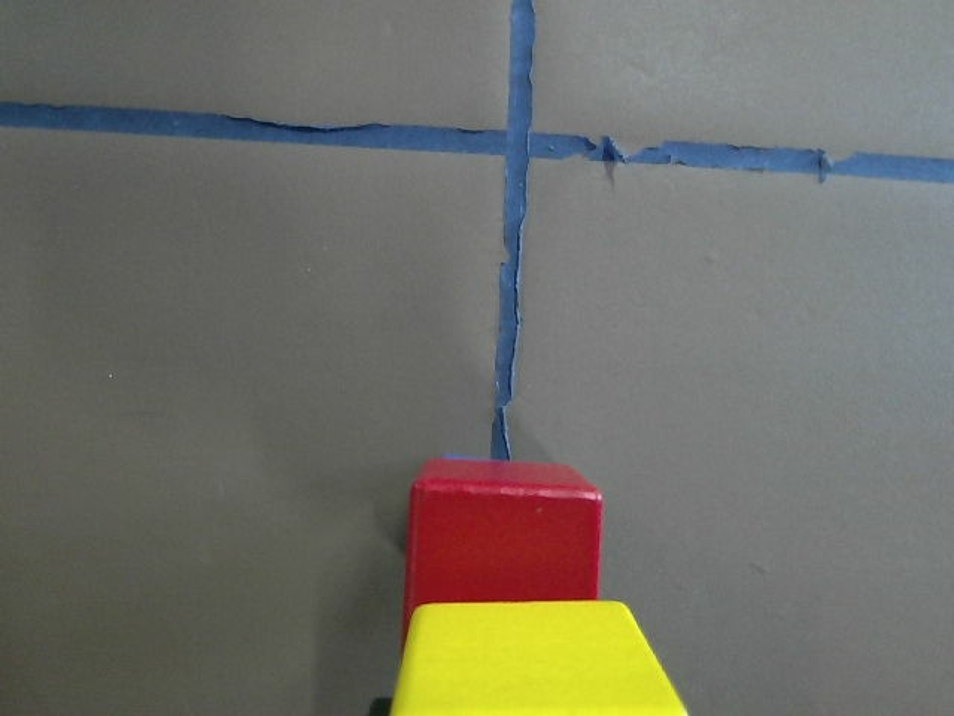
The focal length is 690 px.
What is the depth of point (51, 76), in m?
0.273
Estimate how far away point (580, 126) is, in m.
0.281
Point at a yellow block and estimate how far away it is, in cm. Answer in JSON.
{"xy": [498, 657], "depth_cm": 14.4}
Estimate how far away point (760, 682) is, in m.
0.282
